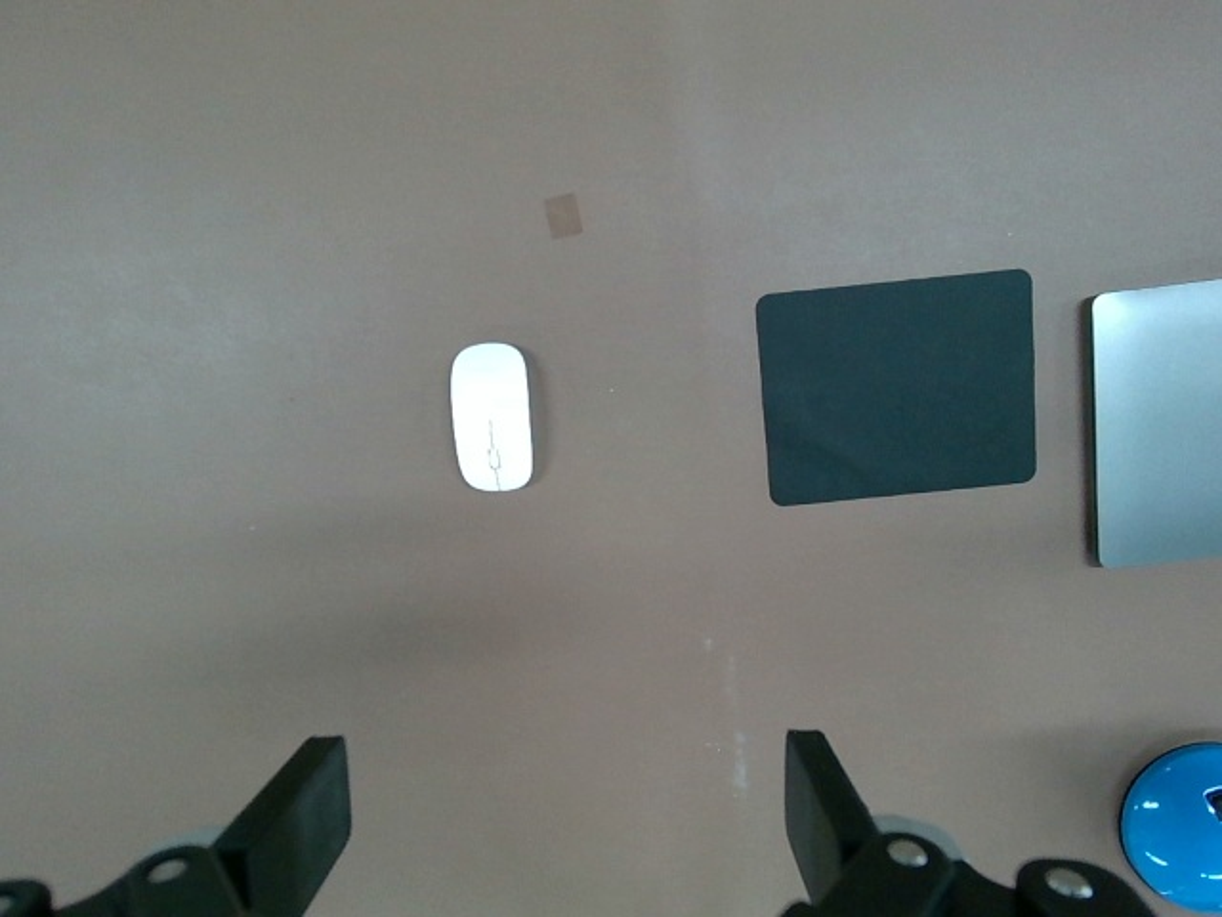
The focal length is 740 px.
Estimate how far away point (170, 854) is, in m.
0.106
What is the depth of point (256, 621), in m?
0.593
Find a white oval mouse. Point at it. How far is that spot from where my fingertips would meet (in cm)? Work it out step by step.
Where the fingertips would meet: pixel (570, 746), depth ≈ 16.4 cm
White oval mouse: pixel (489, 390), depth ≈ 55.4 cm
Ahead = object depth − fingertip depth = 55.4 − 16.4 = 39.0 cm
Right of the fingertips ≈ -8.5 cm
Down from the fingertips ≈ -11.9 cm
Straight-line distance = √(ahead² + right² + down²) = √(39.0² + (-8.5)² + (-11.9)²) = 41.7 cm
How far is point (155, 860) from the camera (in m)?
0.105
